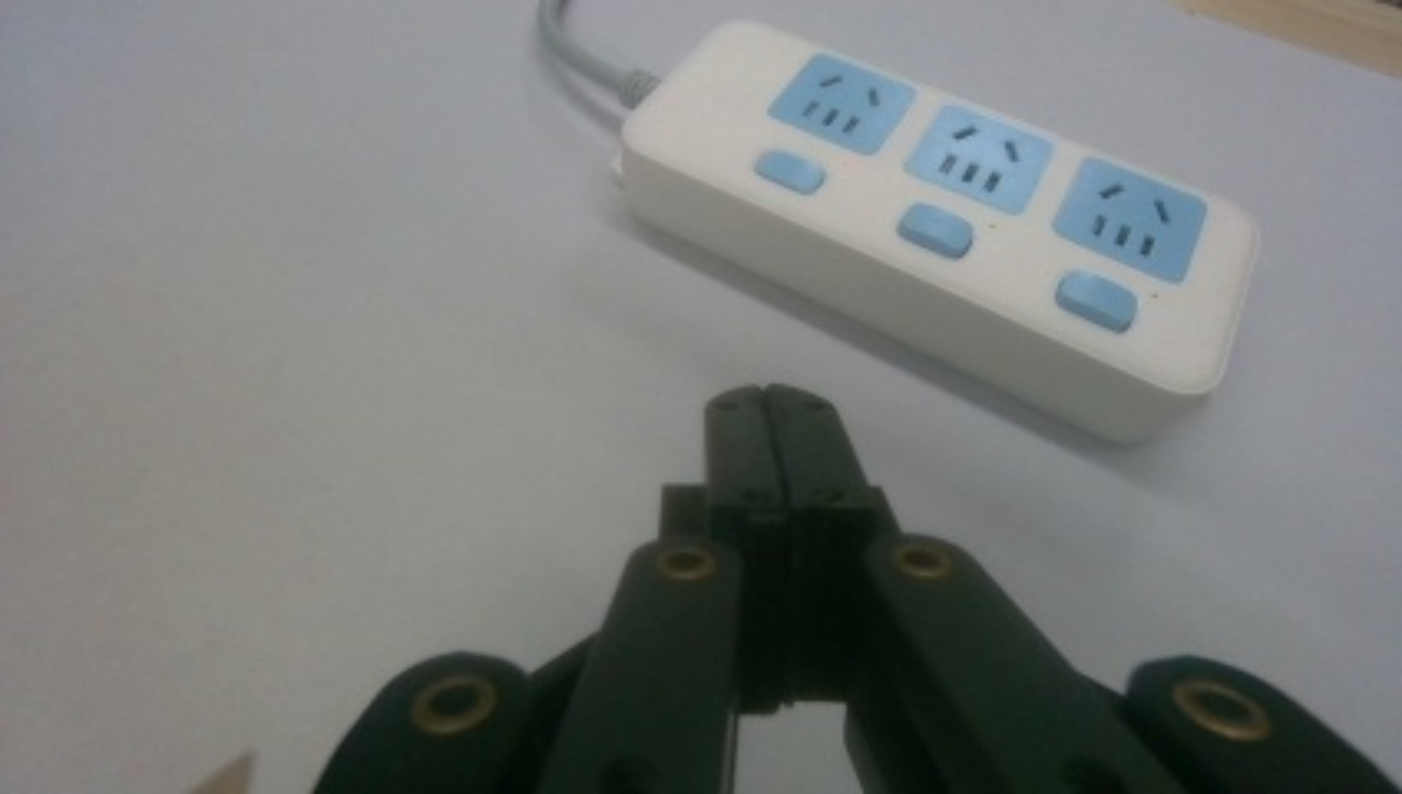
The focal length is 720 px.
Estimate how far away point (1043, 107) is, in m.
0.26
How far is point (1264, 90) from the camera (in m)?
0.26
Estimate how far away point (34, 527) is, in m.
0.17
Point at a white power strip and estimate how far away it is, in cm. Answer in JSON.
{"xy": [1023, 256], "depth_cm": 18.1}
